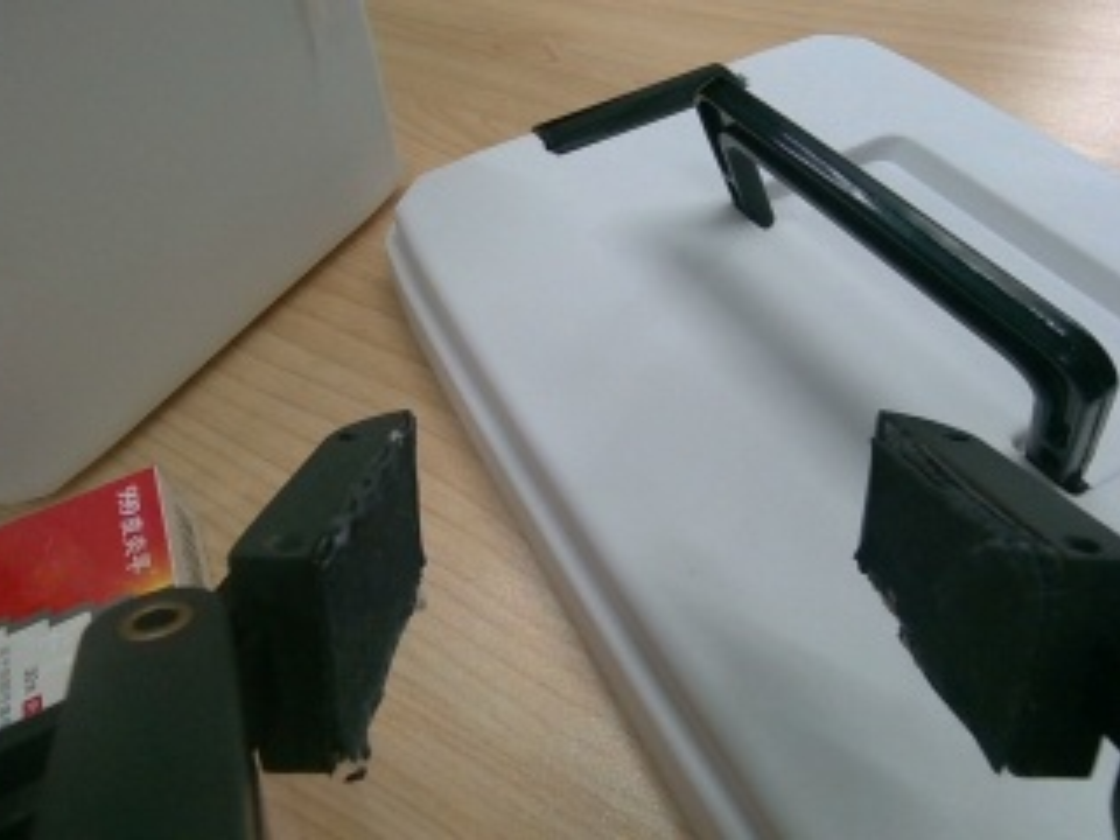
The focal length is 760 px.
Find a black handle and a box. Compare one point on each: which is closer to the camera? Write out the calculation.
Black handle: at (1044, 341), depth ≈ 11.5 cm
Box: at (106, 547), depth ≈ 15.6 cm
Comparison: 11.5 < 15.6
Closer: black handle
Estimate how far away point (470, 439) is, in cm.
19.5
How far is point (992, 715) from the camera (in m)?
0.076
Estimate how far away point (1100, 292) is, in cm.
18.0
